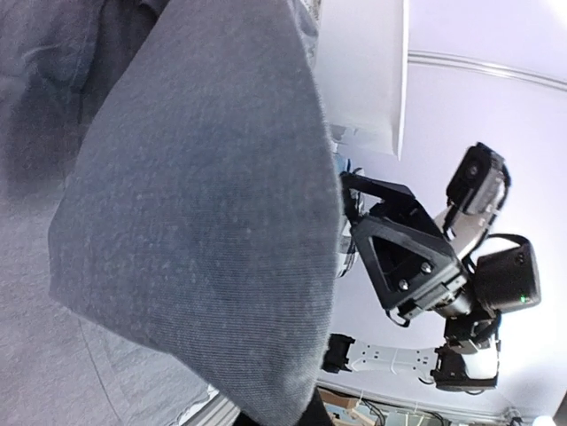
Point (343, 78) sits 0.433 m from the camera.
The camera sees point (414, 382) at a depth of 0.754 m.
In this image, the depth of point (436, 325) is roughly 0.738 m.
